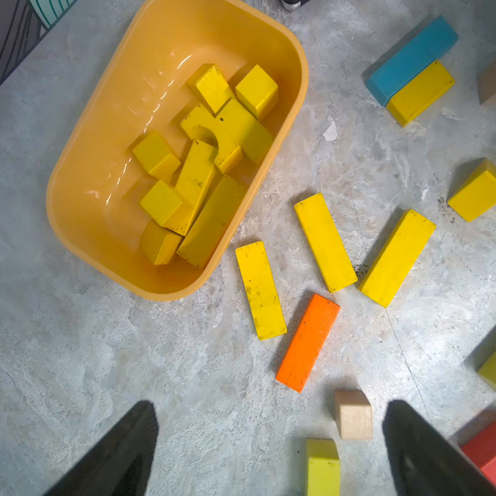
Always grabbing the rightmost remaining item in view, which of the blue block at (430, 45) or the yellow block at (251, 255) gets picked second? the yellow block
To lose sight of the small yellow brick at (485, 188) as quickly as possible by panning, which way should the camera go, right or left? left
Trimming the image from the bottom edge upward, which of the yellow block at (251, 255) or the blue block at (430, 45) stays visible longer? the blue block
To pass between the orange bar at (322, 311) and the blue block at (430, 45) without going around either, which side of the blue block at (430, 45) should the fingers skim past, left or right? left
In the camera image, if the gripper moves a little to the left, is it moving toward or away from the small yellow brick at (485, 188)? away from
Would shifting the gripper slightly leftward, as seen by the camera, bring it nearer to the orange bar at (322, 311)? no
